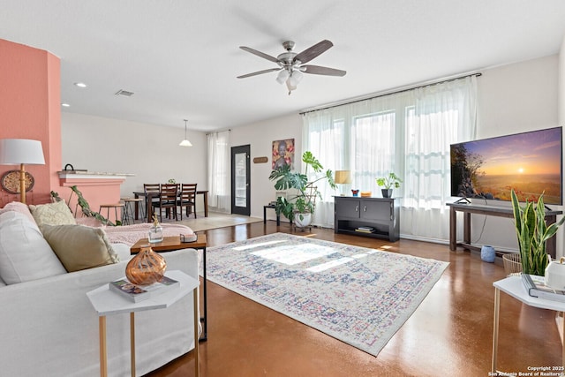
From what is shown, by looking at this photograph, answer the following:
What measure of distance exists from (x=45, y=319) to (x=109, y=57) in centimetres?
337

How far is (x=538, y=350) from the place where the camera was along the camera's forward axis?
1.64m

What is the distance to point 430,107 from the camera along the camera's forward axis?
430 cm

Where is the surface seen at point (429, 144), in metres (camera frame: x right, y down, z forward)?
(2.29, -0.69, 4.30)

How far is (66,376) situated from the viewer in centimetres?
120

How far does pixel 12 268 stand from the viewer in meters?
1.13

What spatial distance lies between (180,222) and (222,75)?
373cm

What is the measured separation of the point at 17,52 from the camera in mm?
3043

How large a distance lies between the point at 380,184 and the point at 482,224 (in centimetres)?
150

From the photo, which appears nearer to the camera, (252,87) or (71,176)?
(71,176)

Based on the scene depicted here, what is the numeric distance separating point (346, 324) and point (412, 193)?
3228 mm

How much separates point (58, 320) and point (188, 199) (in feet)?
19.8

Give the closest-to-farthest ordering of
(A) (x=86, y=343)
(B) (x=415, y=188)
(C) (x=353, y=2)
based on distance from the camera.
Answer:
(A) (x=86, y=343) < (C) (x=353, y=2) < (B) (x=415, y=188)

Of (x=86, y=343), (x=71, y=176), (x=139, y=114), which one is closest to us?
(x=86, y=343)

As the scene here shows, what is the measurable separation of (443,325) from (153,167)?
295 inches

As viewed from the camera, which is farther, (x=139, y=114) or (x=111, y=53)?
(x=139, y=114)

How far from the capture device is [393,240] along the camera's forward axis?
14.6 ft

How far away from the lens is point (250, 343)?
1732mm

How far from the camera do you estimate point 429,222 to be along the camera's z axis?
14.4 ft

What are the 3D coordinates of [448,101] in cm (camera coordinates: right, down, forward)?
(248, -131, 414)

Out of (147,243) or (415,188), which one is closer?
(147,243)

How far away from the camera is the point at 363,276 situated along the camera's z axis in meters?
2.84

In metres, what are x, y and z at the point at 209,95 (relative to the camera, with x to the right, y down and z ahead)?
(-1.31, -1.67, 4.98)
